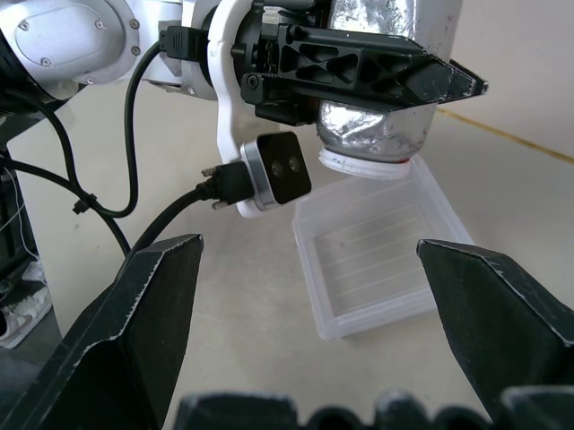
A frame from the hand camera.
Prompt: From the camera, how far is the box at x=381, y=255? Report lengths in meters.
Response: approx. 0.272 meters

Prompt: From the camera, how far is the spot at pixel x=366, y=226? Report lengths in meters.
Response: approx. 0.291 meters

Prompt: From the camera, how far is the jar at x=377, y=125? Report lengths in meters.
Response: approx. 0.129 meters

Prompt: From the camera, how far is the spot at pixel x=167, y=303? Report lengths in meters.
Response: approx. 0.072 meters

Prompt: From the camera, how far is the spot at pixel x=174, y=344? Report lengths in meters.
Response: approx. 0.075 meters

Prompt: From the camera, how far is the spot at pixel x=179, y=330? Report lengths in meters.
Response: approx. 0.079 meters

